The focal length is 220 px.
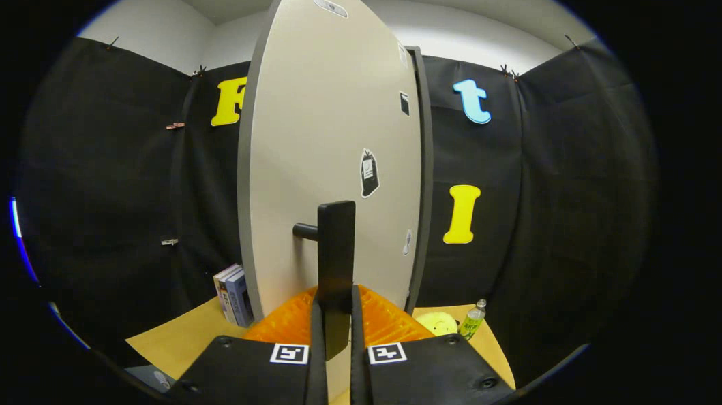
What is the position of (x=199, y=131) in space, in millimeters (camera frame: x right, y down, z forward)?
(-796, -402, 845)

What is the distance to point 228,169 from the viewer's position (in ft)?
2.882

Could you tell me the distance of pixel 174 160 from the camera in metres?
0.810

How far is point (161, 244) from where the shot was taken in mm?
733

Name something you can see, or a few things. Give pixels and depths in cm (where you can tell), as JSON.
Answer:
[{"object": "short peg", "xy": [305, 232]}, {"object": "tan floor board", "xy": [185, 342]}, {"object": "small green bottle", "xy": [473, 319], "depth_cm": 49.9}, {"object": "black vertical bar handle", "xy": [335, 246]}]

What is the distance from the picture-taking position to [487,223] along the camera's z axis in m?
0.874

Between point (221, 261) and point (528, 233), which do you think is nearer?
point (528, 233)

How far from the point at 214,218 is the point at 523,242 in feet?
4.683

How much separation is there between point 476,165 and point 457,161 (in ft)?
0.304

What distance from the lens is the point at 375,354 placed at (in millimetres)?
64

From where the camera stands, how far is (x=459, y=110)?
824 mm

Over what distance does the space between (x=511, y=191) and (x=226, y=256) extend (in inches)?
54.32

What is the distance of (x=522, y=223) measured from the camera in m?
0.817

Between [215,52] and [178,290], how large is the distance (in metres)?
1.613

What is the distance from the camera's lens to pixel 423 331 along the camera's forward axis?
0.083 metres

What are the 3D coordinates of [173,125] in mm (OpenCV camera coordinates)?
(-943, -446, 770)

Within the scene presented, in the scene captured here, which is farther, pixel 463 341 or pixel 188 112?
pixel 188 112

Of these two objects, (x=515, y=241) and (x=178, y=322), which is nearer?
(x=178, y=322)
